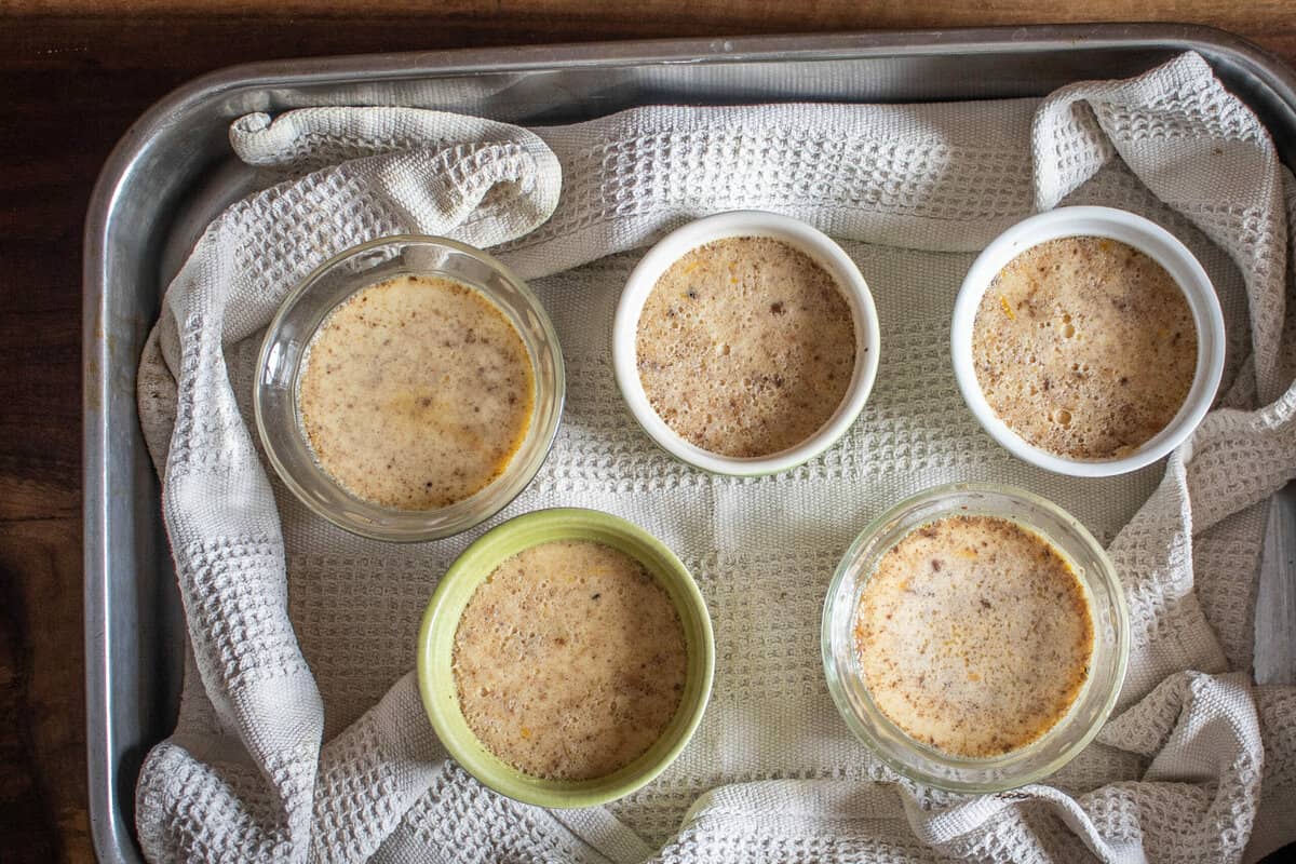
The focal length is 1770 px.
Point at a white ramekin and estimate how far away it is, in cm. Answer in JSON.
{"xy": [1147, 246], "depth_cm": 59.3}
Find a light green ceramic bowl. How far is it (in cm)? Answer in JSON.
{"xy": [460, 597], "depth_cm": 58.7}
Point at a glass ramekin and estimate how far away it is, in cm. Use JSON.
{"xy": [310, 320], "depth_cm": 60.0}
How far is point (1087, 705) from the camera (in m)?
0.589
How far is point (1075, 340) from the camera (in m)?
0.594
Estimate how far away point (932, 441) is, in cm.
60.7
